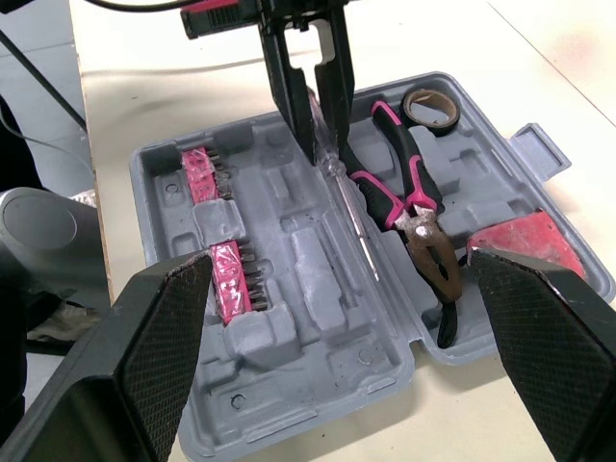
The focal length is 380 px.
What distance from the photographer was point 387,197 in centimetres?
22.9

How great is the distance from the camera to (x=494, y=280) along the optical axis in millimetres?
91

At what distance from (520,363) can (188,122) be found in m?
0.33

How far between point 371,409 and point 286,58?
7.09 inches

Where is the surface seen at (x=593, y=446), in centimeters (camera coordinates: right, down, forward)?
(4.8, 3.6, 6.2)

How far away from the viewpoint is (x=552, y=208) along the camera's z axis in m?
0.23

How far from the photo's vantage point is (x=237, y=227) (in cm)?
22.4

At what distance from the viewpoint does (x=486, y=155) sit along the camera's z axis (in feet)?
0.85

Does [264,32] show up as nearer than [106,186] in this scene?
Yes

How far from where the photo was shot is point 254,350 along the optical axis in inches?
7.37

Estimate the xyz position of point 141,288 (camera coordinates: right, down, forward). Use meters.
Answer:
(-0.032, 0.011, 0.072)

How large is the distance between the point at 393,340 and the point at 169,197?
0.17 meters

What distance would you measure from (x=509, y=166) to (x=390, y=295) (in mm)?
126

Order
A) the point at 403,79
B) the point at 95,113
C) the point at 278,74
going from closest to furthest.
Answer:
the point at 278,74, the point at 403,79, the point at 95,113

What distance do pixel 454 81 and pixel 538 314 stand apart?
0.830 ft

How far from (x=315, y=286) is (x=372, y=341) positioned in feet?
0.14

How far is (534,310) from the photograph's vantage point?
7.4 cm

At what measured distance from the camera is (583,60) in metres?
0.36

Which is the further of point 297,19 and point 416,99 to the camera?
point 416,99

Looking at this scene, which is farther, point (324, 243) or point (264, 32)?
point (324, 243)

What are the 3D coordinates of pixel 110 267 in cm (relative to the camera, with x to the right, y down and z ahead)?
(-14.6, 2.5, 27.7)

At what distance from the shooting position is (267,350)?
18.9 centimetres

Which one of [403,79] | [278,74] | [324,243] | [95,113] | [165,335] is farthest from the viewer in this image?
[95,113]
